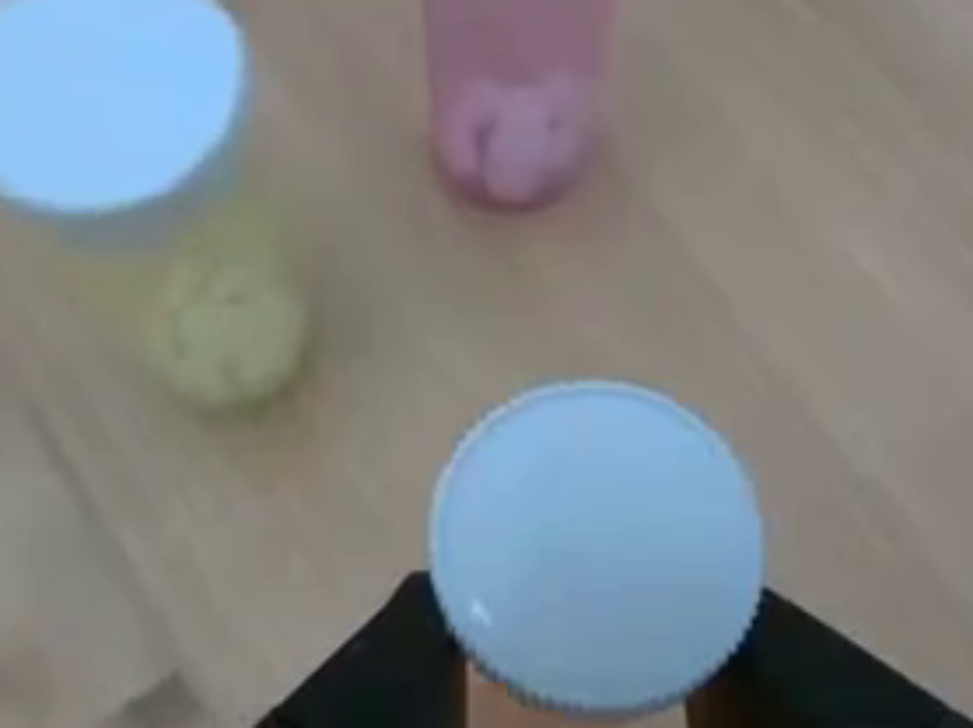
If the picture were mirrored top-to-bottom, would the white cap near column 596, row 523 then sit nearer the top edge than the small bottle near column 96, row 71?
Answer: Yes.
Turn this picture through a full turn: is the small bottle near column 96, row 71 then on the left or right of it?
Answer: Left.
Of the small bottle near column 96, row 71 or the white cap near column 596, row 523, which one would someone be wrong to call the one on the right in this photo?
Answer: The small bottle.
